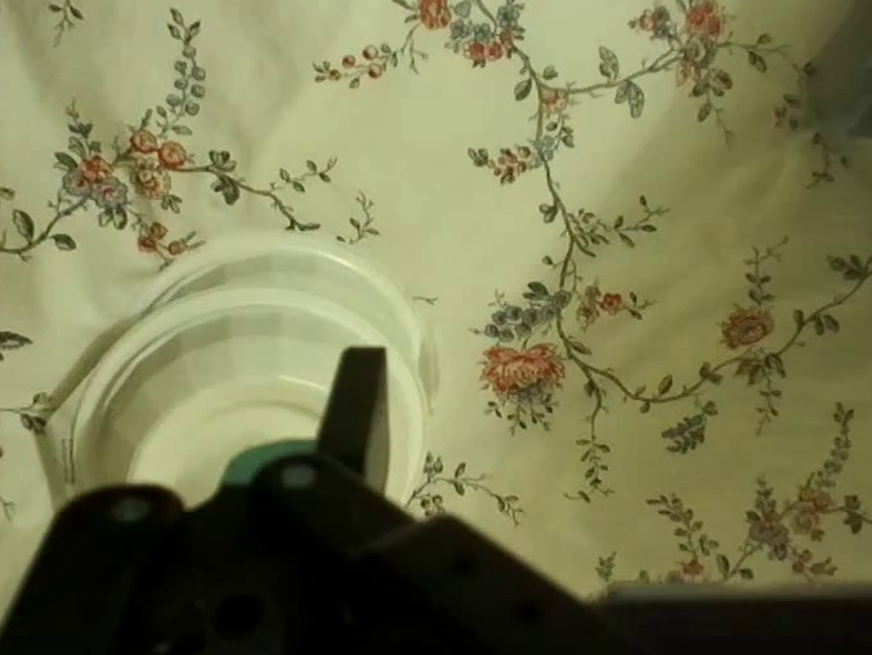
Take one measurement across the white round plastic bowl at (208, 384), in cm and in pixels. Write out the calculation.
Actual span: about 13.5 cm
Opposite edges: (75, 398), (425, 392)
Span in pixels = sqrt((425 - 75)^2 + (398 - 392)^2) = 350 px
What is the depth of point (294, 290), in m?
0.36
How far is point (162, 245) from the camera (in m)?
0.38
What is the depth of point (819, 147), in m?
0.44
